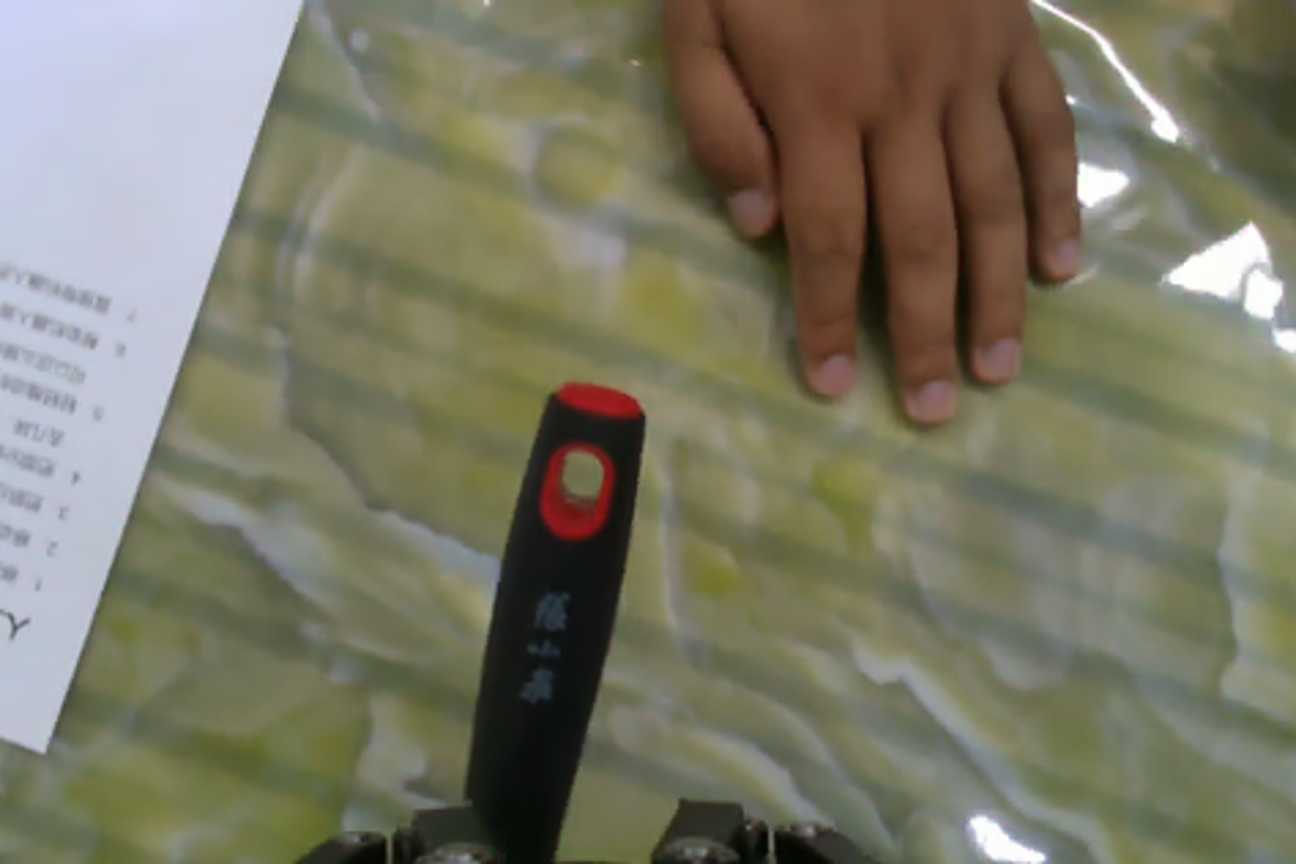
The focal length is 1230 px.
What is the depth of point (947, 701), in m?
0.385
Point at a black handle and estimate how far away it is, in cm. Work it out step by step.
Pixel: (553, 616)
Edge pixels: (494, 615), (609, 638)
Size in pixels = √((609 - 494)² + (638 - 615)²) = 117 px
Real size ≈ 2.4 cm
Distance = focal length · real size / size in pixels = 1230 · 2.4 / 117 = 25.2 cm
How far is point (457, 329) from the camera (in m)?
0.392
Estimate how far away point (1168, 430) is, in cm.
38.6
